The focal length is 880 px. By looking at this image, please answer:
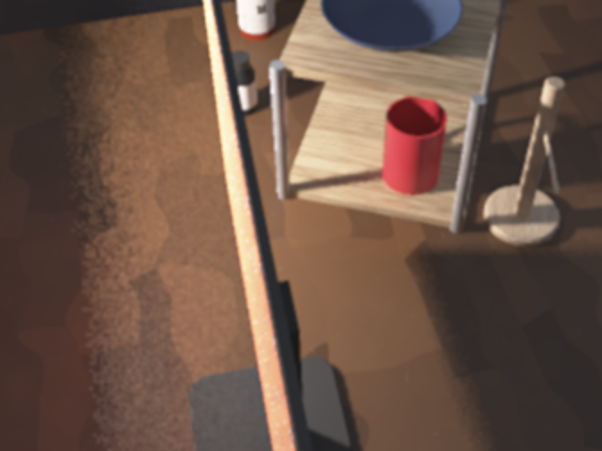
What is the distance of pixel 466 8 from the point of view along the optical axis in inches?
43.89

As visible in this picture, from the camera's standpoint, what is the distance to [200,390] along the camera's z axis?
1.024 meters

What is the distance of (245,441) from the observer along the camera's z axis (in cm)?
98.2

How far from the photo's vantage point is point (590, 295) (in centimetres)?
110.5

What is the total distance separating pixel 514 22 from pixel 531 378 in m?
0.694

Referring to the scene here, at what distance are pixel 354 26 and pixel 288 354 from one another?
0.690 m

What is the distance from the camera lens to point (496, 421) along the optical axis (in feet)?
3.272

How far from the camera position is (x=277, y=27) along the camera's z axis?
1471mm

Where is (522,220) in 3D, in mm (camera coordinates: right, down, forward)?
(299, -7, 1170)

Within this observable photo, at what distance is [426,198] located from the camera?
1.200 m

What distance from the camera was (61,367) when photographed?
106.1cm

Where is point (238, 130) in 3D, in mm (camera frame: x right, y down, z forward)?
(-42, -64, 595)

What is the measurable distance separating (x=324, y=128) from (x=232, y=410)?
0.469m

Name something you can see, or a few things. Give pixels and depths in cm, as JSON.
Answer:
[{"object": "monitor", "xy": [239, 403], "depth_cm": 101.2}, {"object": "mug", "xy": [414, 155], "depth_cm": 114.4}, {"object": "bowl", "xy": [390, 6], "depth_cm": 111.3}]
